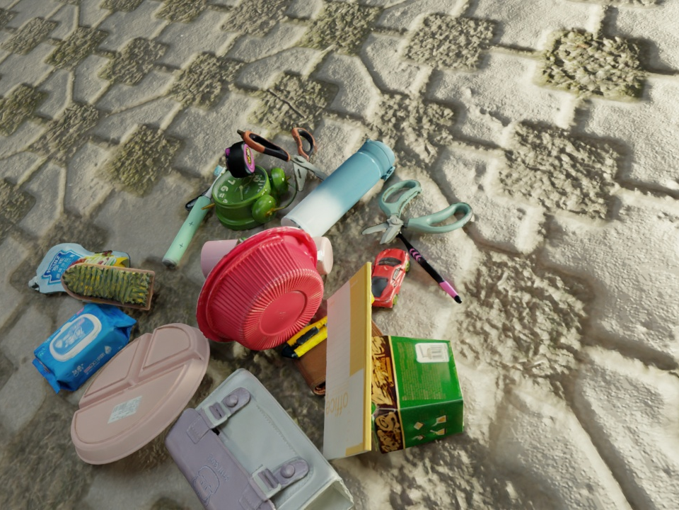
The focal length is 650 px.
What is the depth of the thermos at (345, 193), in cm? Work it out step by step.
Edge pixels: (299, 228), (389, 147)
Actual size parallel to the image plane ≈ 19.4 cm
Apparent size = sqrt((389 - 299)^2 + (228 - 147)^2) = 121 px
Depth = focal length * actual size / apparent size = 650 * 19.4 / 121 = 104.2 cm
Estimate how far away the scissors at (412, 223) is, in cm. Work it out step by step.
Edge pixels: (362, 232), (473, 211)
Actual size parallel to the image plane ≈ 16.8 cm
Apparent size = sqrt((473 - 362)^2 + (232 - 211)^2) = 113 px
Depth = focal length * actual size / apparent size = 650 * 16.8 / 113 = 96.6 cm
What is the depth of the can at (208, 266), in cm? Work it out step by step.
Edge pixels: (222, 239), (212, 340)
Actual size parallel to the image plane ≈ 14.4 cm
Apparent size = sqrt((222 - 212)^2 + (340 - 239)^2) = 101 px
Depth = focal length * actual size / apparent size = 650 * 14.4 / 101 = 92.7 cm
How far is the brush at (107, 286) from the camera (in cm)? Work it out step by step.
Edge pixels: (61, 278), (152, 291)
Actual size parallel to the image plane ≈ 14.7 cm
Apparent size = sqrt((152 - 61)^2 + (291 - 278)^2) = 92 px
Depth = focal length * actual size / apparent size = 650 * 14.7 / 92 = 103.9 cm
